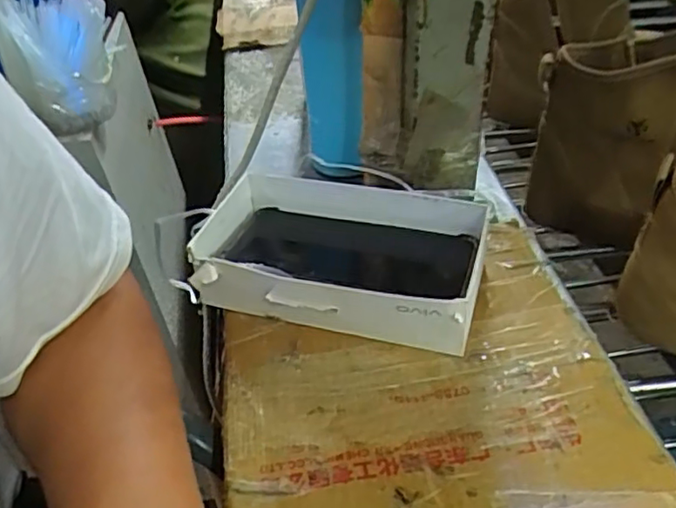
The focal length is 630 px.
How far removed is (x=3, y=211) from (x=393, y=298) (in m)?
0.211

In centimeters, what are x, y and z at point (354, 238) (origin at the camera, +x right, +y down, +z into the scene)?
(1.2, -1.2, 47.8)

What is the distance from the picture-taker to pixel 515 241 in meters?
0.472

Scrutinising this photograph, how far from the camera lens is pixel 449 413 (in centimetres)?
36.4

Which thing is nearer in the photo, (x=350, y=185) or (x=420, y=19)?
(x=420, y=19)

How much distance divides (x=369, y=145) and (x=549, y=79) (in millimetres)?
165

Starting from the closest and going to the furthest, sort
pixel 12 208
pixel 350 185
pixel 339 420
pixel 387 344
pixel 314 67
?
pixel 12 208, pixel 339 420, pixel 387 344, pixel 350 185, pixel 314 67

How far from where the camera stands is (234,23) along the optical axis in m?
0.840

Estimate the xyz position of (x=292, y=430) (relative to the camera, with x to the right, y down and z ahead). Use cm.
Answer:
(-2.6, 10.1, 35.8)

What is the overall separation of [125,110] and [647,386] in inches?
31.05

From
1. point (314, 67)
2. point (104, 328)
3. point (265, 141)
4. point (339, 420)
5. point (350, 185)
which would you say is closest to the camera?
point (104, 328)

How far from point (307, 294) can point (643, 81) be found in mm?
279

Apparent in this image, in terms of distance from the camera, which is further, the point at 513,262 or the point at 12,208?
the point at 513,262

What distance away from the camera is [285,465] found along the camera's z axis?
0.341 m

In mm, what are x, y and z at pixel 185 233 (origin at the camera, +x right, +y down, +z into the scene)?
(-133, -18, 553)

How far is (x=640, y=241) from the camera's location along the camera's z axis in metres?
0.392

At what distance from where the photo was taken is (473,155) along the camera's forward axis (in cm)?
45.4

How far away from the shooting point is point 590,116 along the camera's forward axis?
46.7 cm

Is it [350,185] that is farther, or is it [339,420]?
[350,185]

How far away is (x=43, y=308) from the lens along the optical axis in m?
0.288

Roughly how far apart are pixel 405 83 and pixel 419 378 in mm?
199

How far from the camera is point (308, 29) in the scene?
512 mm

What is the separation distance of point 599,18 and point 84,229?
0.514 metres
